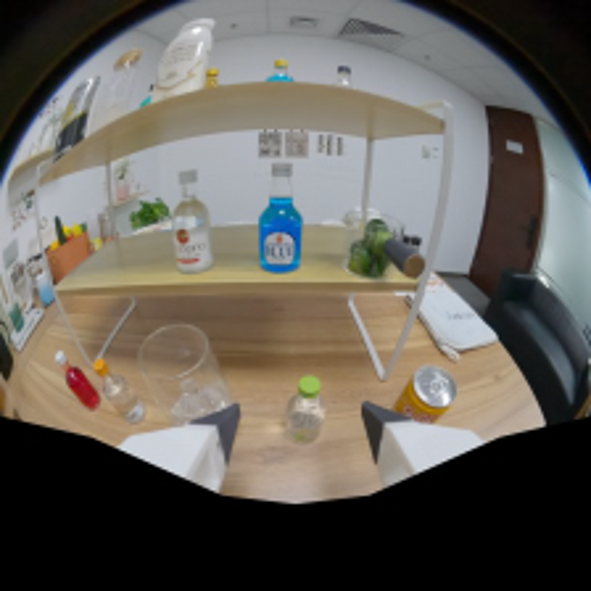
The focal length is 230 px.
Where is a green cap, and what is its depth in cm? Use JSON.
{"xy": [310, 386], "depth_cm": 17.8}
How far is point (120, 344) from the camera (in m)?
0.321
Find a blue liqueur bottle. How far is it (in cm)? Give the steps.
Pixel: (280, 225)
Edges: (262, 218), (299, 218)
Size in pixels = 299 − 262 = 37 px
Real size ≈ 3.2 cm
Depth = focal length × real size / size in pixels = 230 × 3.2 / 37 = 19.9 cm
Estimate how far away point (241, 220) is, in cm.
191.6
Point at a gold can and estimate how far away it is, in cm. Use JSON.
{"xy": [428, 391], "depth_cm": 17.1}
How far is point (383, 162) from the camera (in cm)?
170.4
